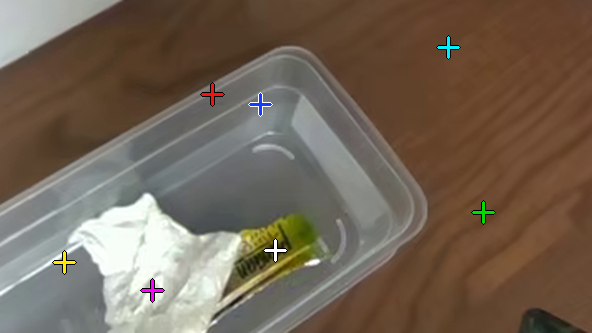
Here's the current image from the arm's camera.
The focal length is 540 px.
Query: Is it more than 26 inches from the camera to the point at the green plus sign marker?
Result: No.
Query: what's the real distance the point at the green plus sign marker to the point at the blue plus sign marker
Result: roughly 7.3 inches
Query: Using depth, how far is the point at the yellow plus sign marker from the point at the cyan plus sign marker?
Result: It comes to 13.5 inches.
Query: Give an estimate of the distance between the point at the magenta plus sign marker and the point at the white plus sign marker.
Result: Around 3.4 inches, point to point.
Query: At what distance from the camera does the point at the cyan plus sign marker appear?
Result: Approximately 18.0 inches.
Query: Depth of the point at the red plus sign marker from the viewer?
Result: Estimated at 12.2 inches.
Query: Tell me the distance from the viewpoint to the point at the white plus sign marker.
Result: Maybe 14.4 inches.
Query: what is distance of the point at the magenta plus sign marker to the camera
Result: Somewhere near 12.9 inches.
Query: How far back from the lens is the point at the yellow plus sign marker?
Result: The point at the yellow plus sign marker sits about 14.2 inches away.
